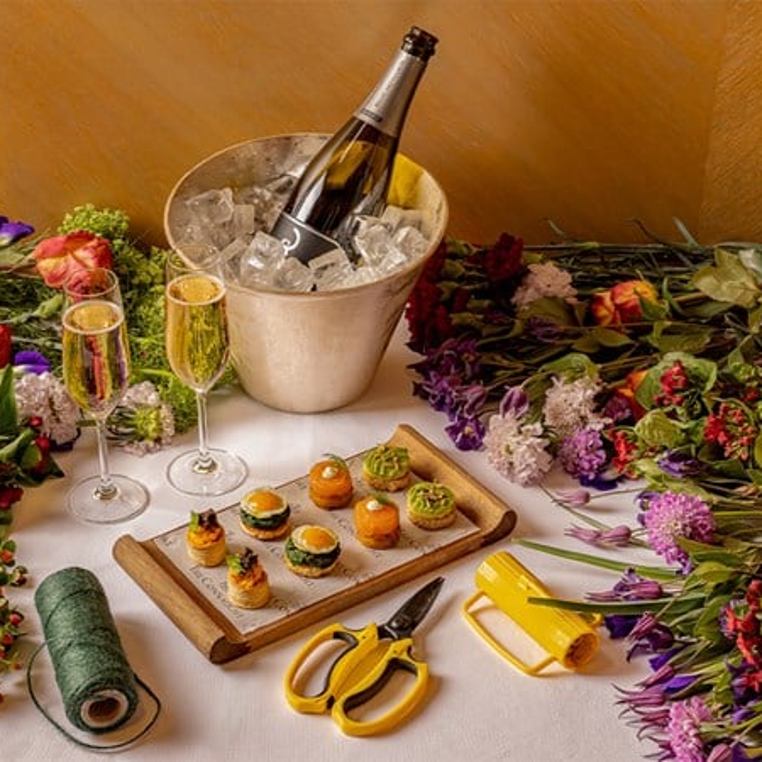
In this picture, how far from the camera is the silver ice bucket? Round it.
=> The camera is 1.6 m from the silver ice bucket.
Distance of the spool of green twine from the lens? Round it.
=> It's roughly 1.4 m from the lens.
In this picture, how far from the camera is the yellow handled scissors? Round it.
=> 1.4 m from the camera.
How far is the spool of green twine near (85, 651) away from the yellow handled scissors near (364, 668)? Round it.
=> The distance is about 0.2 m.
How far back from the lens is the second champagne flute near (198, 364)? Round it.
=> Approximately 1.6 m.
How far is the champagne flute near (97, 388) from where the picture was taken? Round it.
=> 1.5 m, roughly.
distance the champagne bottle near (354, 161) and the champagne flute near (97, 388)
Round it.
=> Approximately 0.3 m.
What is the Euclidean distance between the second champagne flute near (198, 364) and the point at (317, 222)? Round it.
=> Somewhere around 0.2 m.
